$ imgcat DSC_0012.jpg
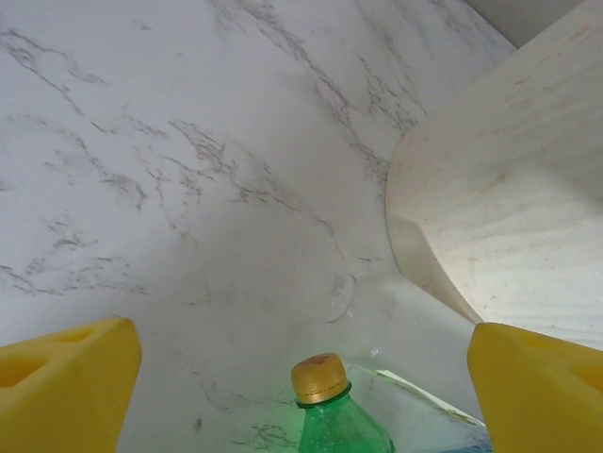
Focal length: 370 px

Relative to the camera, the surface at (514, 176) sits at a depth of 7.7 inches.
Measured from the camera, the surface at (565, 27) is 7.9 inches away.
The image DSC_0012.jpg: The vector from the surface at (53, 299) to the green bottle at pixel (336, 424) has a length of 6.2 inches.
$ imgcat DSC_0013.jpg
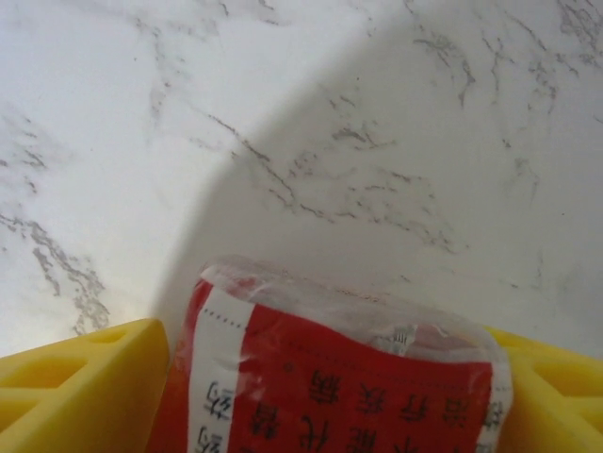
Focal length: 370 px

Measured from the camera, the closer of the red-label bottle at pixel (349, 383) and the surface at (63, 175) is the red-label bottle at pixel (349, 383).
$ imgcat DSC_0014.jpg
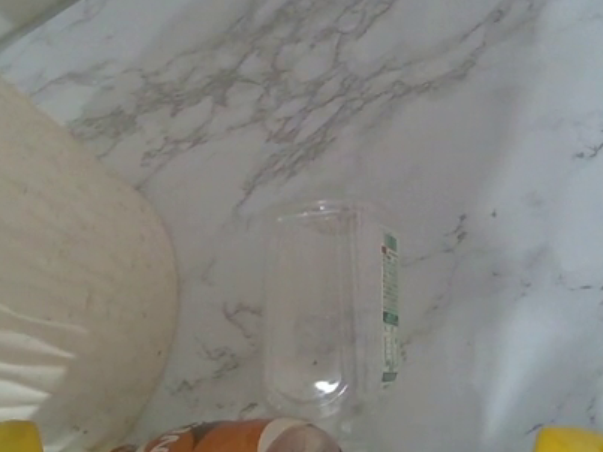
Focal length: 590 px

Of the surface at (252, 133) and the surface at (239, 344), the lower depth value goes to the surface at (239, 344).
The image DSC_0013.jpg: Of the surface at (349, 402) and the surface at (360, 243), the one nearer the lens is the surface at (349, 402).
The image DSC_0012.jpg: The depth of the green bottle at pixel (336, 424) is 7.6 inches.
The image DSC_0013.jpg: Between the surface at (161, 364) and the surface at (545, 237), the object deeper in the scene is the surface at (545, 237).
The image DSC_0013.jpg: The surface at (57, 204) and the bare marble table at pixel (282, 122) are 2.5 inches apart.
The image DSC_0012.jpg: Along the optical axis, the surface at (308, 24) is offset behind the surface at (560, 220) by 5.1 inches.
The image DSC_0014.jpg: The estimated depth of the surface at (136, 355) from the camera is 12.6 inches.
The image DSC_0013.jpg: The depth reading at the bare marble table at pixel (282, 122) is 4.2 inches.
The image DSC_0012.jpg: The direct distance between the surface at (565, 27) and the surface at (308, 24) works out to 7.3 inches.
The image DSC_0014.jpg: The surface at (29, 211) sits 9.7 inches from the camera.
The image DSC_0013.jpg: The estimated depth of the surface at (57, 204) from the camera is 3.6 inches.
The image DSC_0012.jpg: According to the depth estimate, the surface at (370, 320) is 8.3 inches from the camera.
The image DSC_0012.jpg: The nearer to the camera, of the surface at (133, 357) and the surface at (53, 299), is the surface at (133, 357).
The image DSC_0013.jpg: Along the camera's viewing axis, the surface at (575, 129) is 5.0 inches out.
